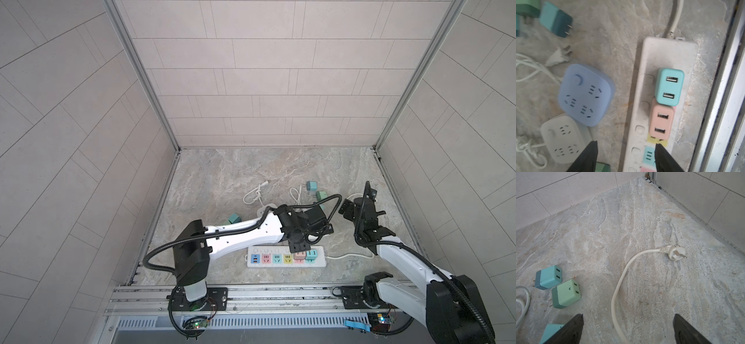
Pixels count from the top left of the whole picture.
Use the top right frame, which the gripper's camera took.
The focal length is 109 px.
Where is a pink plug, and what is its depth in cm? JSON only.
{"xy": [661, 122], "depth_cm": 13.4}
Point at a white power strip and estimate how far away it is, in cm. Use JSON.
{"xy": [666, 53], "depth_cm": 16.2}
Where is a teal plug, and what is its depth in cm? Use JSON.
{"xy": [669, 87], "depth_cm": 12.5}
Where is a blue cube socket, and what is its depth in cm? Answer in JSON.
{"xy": [586, 94], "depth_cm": 20.0}
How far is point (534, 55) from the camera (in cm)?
24.6
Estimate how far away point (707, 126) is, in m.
0.195
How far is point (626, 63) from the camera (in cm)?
20.6
